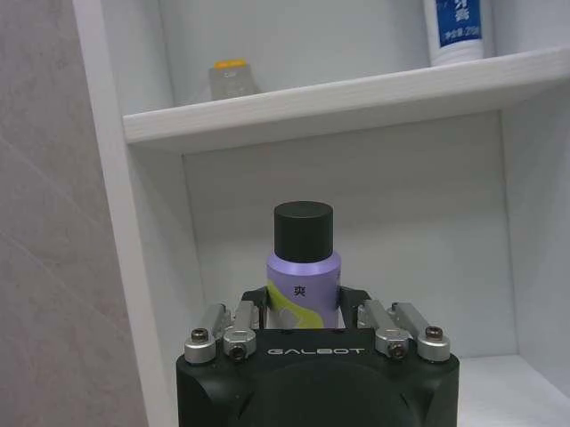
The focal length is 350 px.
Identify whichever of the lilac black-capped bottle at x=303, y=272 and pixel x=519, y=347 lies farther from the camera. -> pixel x=519, y=347
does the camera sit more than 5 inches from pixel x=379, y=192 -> yes
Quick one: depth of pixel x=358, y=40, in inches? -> approximately 10.4 inches
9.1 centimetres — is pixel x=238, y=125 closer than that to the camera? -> no
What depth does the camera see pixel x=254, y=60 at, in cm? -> approximately 27.7 centimetres
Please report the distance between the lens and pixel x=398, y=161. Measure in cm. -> approximately 28.7 centimetres
